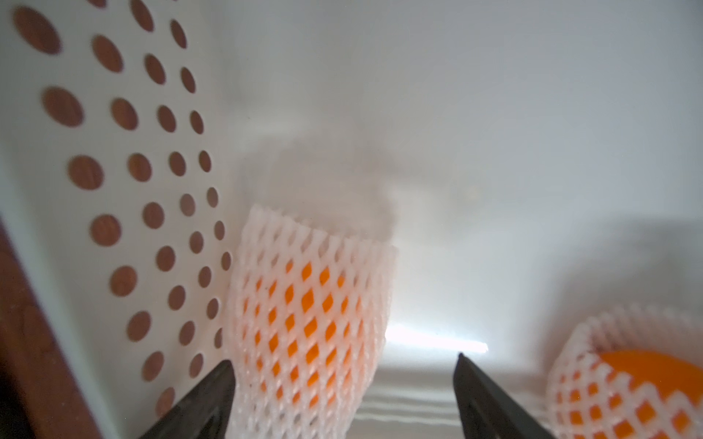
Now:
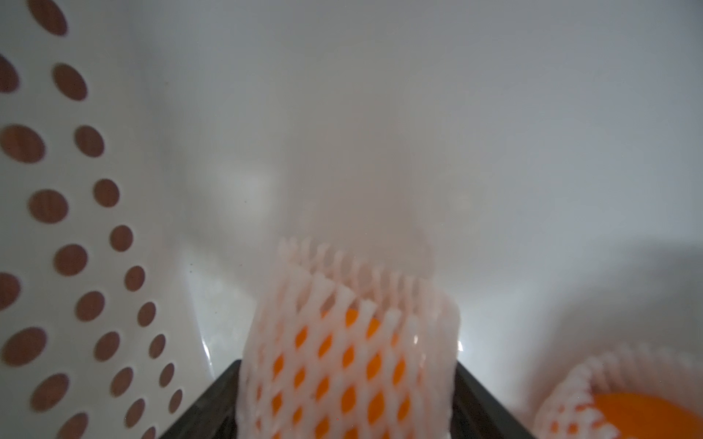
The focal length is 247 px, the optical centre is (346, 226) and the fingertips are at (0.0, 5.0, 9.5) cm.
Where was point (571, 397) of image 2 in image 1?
[573, 349]
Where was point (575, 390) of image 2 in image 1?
[577, 342]
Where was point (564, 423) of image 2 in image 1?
[570, 373]
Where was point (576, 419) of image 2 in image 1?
[579, 366]
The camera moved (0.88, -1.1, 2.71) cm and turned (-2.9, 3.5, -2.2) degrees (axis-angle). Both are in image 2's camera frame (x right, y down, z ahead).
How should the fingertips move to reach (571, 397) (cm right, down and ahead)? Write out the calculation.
Match in image 1: (573, 349)
Lens distortion: small
Without the rotation = (573, 349) rotated by (2.9, -3.5, 2.2) degrees = (538, 336)
Shift in y = 336 - 397 = -61 px
Pixels from centre = 336 - 226 = 110 px
Depth = (focal length × move down - pixels from centre × move ahead) / shift = (247 × (-1.1) - 110 × 2.71) / (-61) = (-271.7 - 298.1) / (-61) = -569.8 / (-61) = 9.3 cm
Right of the camera ≈ 8.6 cm
Down from the camera ≈ 6.1 cm
From the fingertips = (right, down, depth) - fingertips = (8.6, 6.1, 9.3) - (0.0, 5.0, 9.5) = (8.6, 1.1, -0.2) cm
Between the fingers? no
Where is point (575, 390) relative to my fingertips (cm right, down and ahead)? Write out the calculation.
Match in image 1: (577, 342)
Lens distortion: small
Without the rotation = (577, 342) rotated by (2.9, -3.5, 2.2) degrees = (542, 329)
Shift in y = 329 - 390 = -61 px
Pixels from centre = 329 - 226 = 103 px
Depth = (focal length × move down - pixels from centre × move ahead) / shift = (247 × (-1.1) - 103 × 2.71) / (-61) = (-271.7 - 279.13) / (-61) = -550.83 / (-61) = 9.0 cm
Right of the camera ≈ 8.5 cm
Down from the camera ≈ 5.6 cm
From the fingertips = (right, down, depth) - fingertips = (8.5, 5.6, 9.0) - (0.0, 5.0, 9.5) = (8.5, 0.6, -0.5) cm
Between the fingers? no
